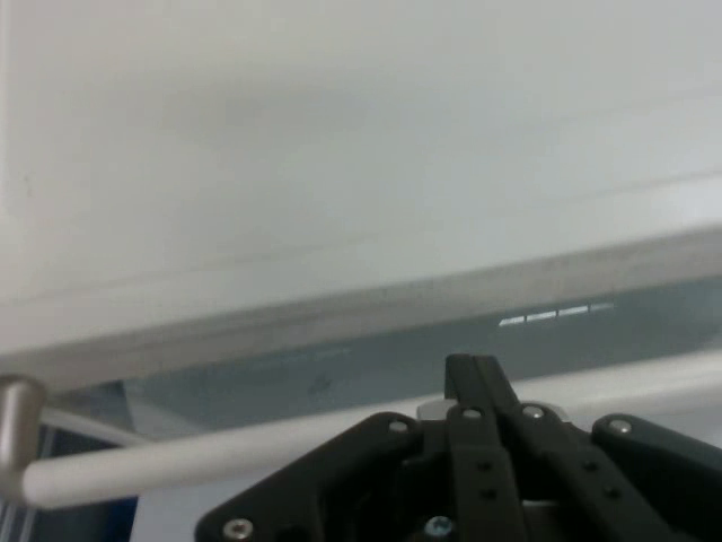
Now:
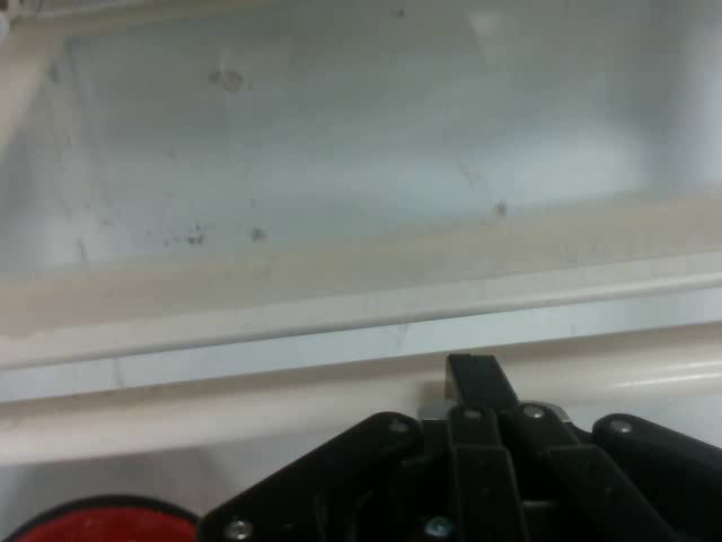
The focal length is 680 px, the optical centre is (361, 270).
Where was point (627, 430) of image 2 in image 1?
on the gripper
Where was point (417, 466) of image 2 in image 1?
moved
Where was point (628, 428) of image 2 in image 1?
on the gripper
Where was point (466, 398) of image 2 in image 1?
on the gripper
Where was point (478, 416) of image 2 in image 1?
on the gripper
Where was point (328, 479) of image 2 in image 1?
on the gripper
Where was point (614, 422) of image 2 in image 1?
on the gripper
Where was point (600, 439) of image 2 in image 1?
on the gripper
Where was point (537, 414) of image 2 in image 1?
on the gripper
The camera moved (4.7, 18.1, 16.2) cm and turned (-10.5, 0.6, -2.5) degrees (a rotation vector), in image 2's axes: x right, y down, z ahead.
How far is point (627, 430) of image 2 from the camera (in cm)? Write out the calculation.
Same point in image 1: it moves with the camera, so can't triangulate
Estimated depth: about 13.2 cm
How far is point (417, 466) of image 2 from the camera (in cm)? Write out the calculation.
Same point in image 1: it moved, so can't triangulate
Estimated depth: about 12.4 cm
